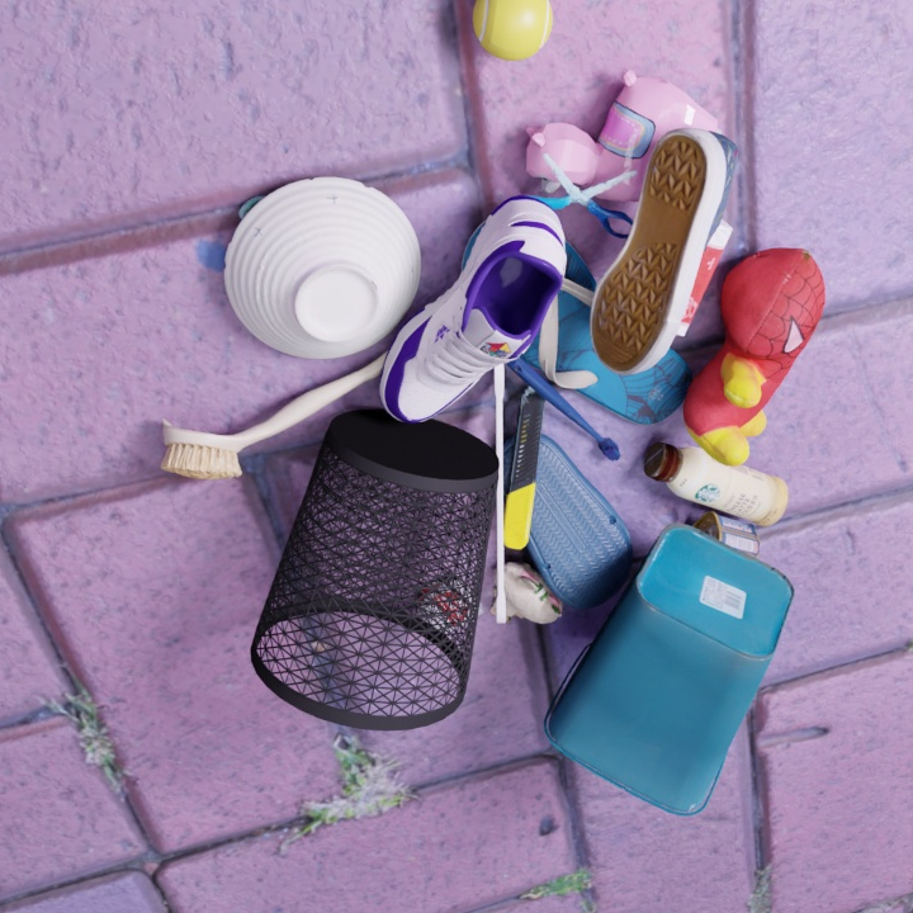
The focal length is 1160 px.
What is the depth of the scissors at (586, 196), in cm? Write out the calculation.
Edges: (540, 200), (631, 219)
Physical size across the line of sight ≈ 8.2 cm
Size in the image = √((631 − 540)² + (219 − 200)²) = 93 px
Distance from the camera = focal length × physical size ÷ size in the image = 1160 × 8.2 ÷ 93 = 102.3 cm
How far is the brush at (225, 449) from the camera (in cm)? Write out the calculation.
Edges: (163, 438), (382, 369)
Physical size across the line of sight ≈ 21.5 cm
Size in the image = √((382 − 163)² + (438 − 369)²) = 230 px
Distance from the camera = focal length × physical size ÷ size in the image = 1160 × 21.5 ÷ 230 = 108.4 cm
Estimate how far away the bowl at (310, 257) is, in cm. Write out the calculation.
Edges: (222, 271), (420, 271)
Physical size across the line of sight ≈ 17.4 cm
Size in the image = 420 − 222 = 198 px
Distance from the camera = focal length × physical size ÷ size in the image = 1160 × 17.4 ÷ 198 = 101.9 cm
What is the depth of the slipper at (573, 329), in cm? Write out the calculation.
Edges: (566, 243), (662, 420)
Physical size across the line of sight ≈ 19.5 cm
Size in the image = √((662 − 566)² + (420 − 243)²) = 201 px
Distance from the camera = focal length × physical size ÷ size in the image = 1160 × 19.5 ÷ 201 = 112.5 cm
